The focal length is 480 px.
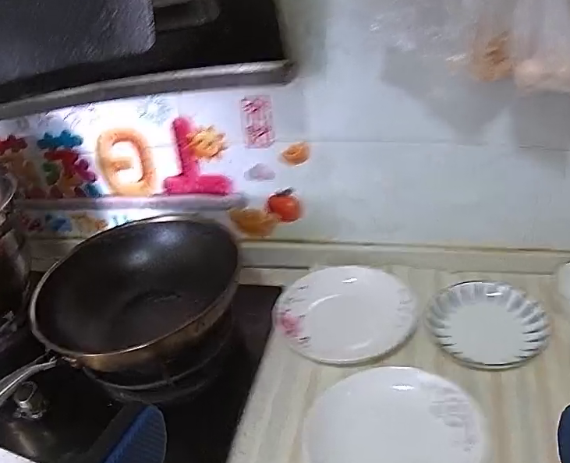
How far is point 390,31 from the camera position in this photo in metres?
0.544

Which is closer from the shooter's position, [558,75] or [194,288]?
[558,75]

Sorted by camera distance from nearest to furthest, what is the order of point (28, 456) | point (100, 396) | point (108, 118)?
point (28, 456) → point (100, 396) → point (108, 118)

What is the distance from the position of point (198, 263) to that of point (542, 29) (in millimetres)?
559

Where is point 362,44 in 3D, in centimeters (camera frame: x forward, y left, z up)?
(62.7, -10.2, 26.3)

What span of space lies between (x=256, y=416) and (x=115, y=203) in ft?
1.644

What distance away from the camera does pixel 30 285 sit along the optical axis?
0.780 m

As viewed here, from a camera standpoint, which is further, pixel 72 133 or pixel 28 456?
pixel 72 133

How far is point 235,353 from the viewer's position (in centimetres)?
68.0

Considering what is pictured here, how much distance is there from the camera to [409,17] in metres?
0.523

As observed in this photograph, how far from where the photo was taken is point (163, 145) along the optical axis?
78.9cm

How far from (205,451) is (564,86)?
0.621 meters

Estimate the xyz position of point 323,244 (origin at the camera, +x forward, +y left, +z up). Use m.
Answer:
(0.824, -0.066, -0.022)

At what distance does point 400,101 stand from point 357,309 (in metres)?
0.322

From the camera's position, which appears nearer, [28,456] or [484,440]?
[484,440]

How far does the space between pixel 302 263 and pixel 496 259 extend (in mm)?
338

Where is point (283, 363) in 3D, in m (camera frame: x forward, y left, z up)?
(0.654, 0.005, -0.185)

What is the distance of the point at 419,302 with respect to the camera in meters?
0.725

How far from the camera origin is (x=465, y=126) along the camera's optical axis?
655mm

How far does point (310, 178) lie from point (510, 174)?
317mm

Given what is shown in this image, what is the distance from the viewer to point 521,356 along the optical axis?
1.961 feet

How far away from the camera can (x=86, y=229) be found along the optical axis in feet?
3.057

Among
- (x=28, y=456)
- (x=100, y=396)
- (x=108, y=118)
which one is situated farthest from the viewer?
(x=108, y=118)
